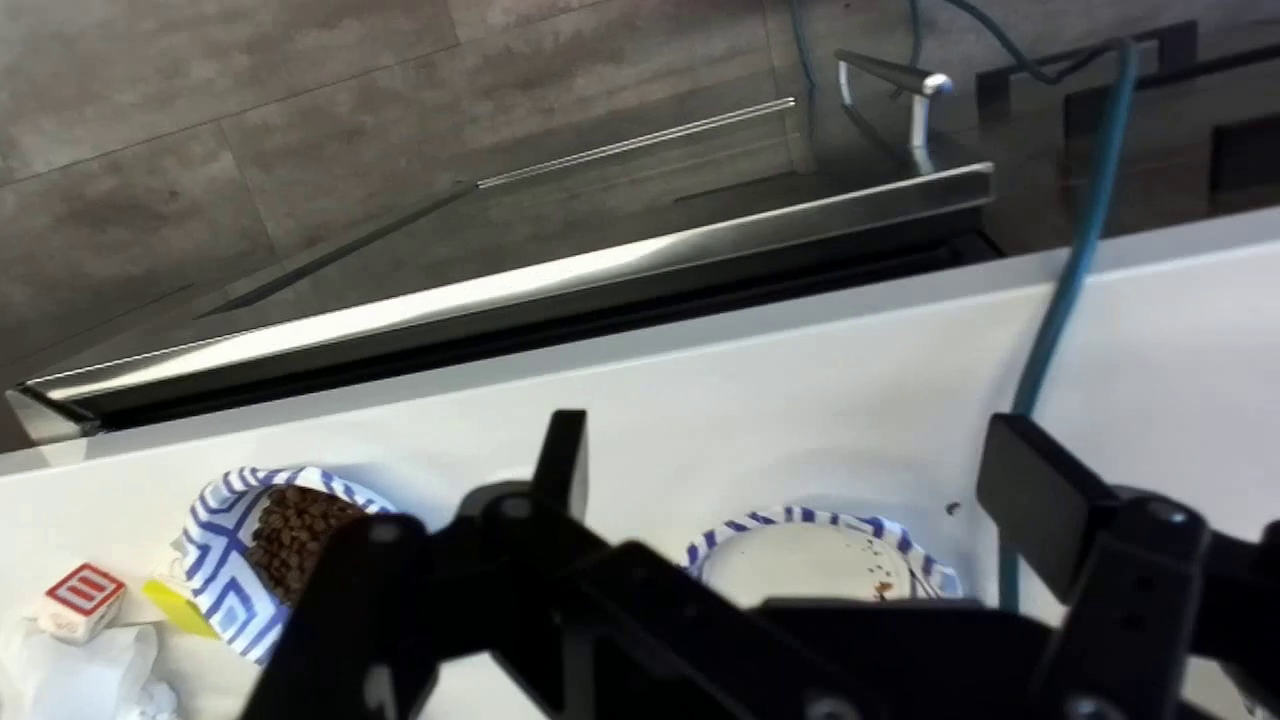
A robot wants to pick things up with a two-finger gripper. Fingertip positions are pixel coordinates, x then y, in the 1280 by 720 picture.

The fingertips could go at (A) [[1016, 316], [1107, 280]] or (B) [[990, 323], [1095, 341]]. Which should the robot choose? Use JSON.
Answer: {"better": "B", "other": "slips"}

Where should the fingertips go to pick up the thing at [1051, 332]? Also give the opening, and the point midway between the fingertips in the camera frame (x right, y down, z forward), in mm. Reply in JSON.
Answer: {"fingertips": [[1008, 314], [1078, 339]], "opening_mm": 30, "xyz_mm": [164, -15, 303]}

